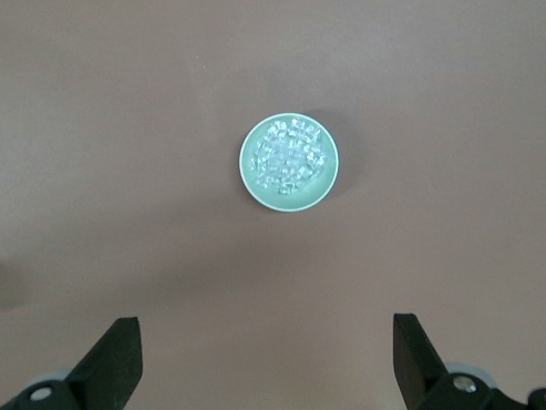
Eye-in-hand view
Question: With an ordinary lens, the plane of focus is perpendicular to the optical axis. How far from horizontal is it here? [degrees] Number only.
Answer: 13

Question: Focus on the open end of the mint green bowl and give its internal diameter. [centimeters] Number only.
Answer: 12.4

